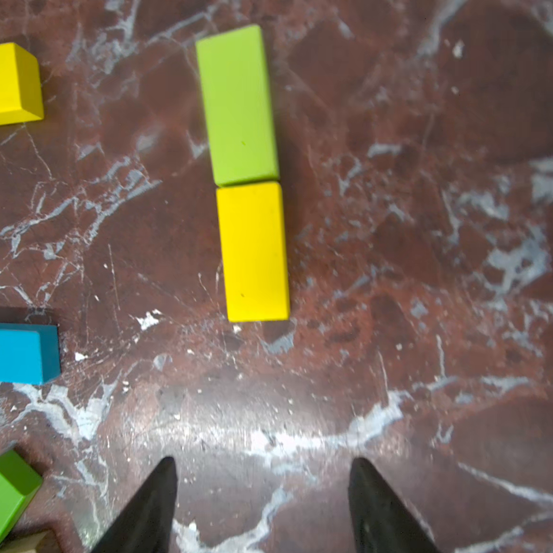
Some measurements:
How do I get my jaws over to the yellow block located at 253,252? Need all three directions. [centimeters] Leave out the unit. Use signs: + is right and up and forward.
Answer:
(-0.5, 3.3, 8.1)
how much further forward from fingertips to the green block located at 237,105
[centimeters] Leave out the unit.
Answer:
10.2
Tell me how to nudge the arm so it's aiming right at the green block located at 237,105. [centimeters] Leave out the unit. Use signs: + is right and up.
Answer:
(-1.3, 9.1)
